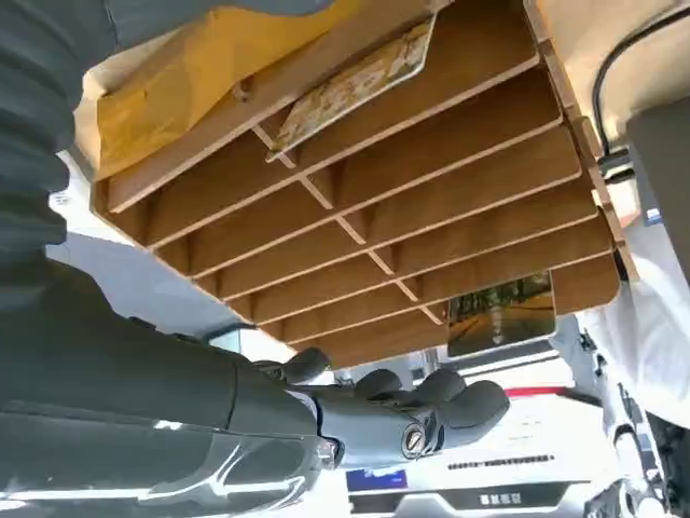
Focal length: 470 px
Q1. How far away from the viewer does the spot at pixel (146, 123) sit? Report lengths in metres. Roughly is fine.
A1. 0.22 meters

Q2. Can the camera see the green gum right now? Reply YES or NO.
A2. NO

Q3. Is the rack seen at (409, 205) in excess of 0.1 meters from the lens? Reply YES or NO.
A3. YES

